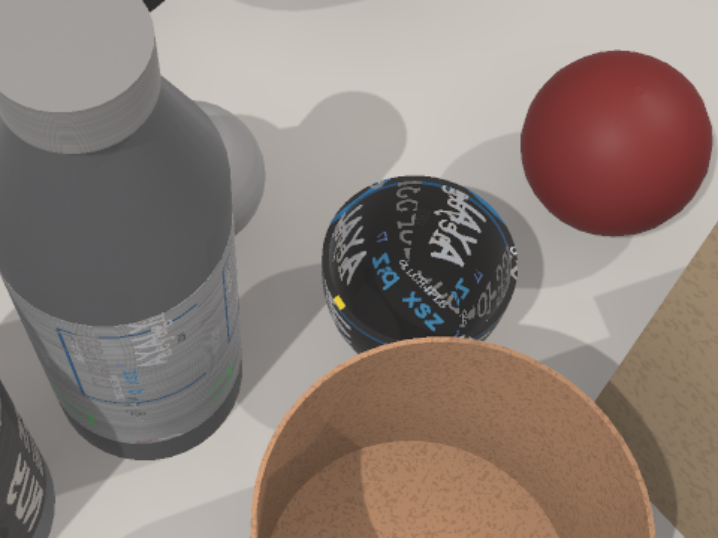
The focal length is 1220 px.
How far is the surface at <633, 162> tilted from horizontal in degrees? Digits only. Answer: 43
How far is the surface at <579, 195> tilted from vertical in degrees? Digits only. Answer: 15
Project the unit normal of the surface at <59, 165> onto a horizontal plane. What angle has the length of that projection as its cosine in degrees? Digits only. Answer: 24
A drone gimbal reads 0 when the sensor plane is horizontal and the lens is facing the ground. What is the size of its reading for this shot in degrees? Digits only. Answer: 27
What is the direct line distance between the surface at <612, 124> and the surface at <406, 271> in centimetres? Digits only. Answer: 7.3
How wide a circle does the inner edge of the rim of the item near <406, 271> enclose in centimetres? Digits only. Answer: 4.8
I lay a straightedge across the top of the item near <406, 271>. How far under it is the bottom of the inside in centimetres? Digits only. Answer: 3.7
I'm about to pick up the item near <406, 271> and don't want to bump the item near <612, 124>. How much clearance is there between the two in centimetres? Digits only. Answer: 2.2
